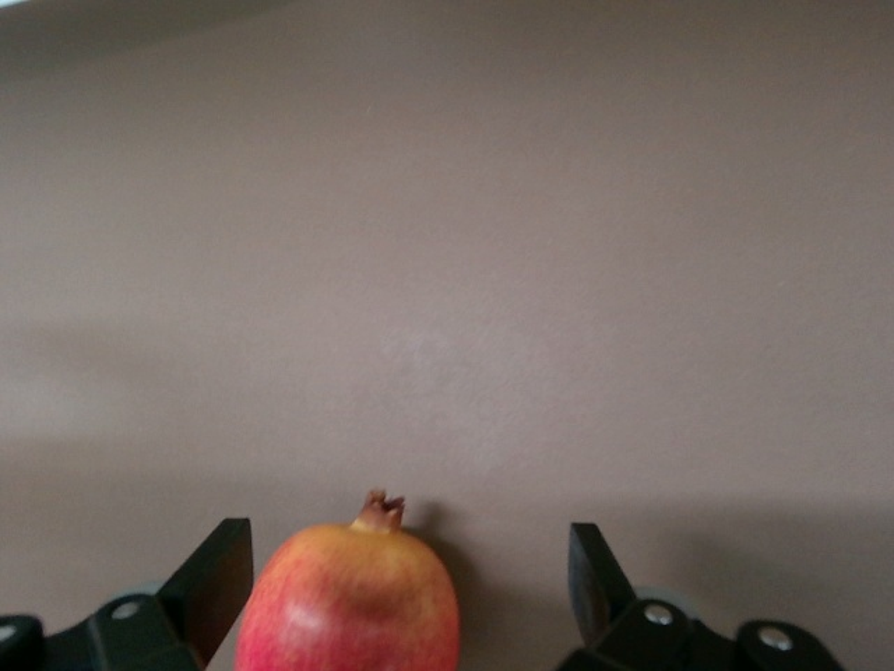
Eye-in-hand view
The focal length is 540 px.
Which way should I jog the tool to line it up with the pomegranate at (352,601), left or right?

left

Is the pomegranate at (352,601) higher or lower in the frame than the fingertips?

lower

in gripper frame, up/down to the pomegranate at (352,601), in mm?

23 mm down

